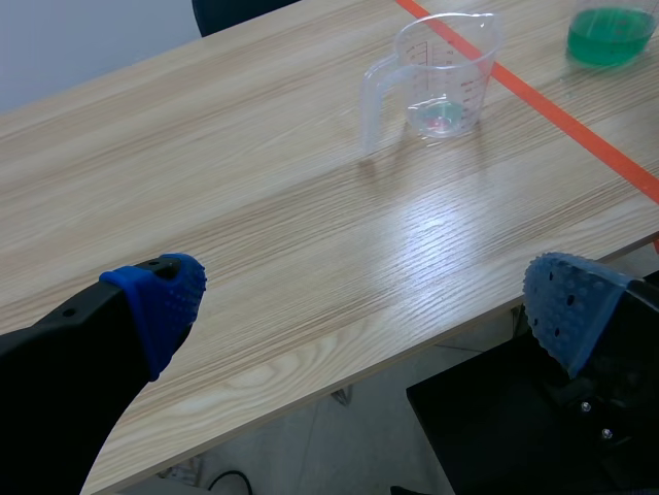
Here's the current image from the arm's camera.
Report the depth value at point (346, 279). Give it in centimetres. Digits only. 33.0
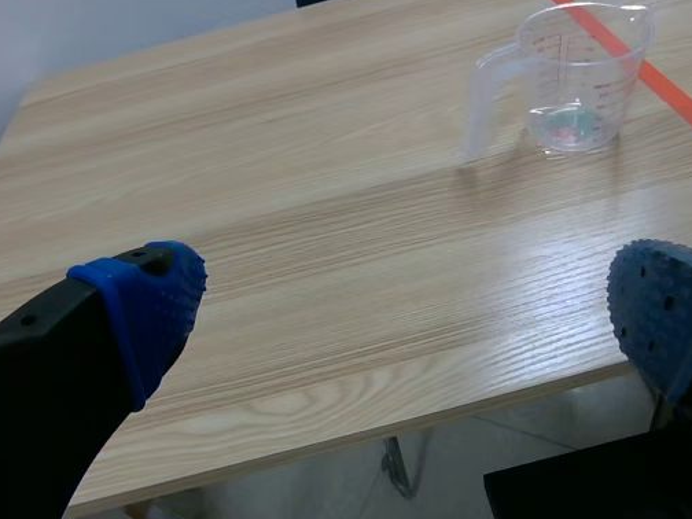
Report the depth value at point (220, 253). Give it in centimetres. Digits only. 42.1
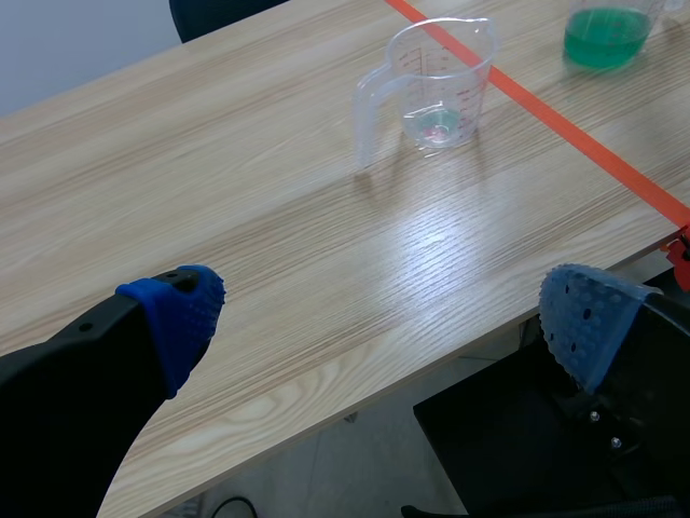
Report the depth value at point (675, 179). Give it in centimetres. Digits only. 34.3
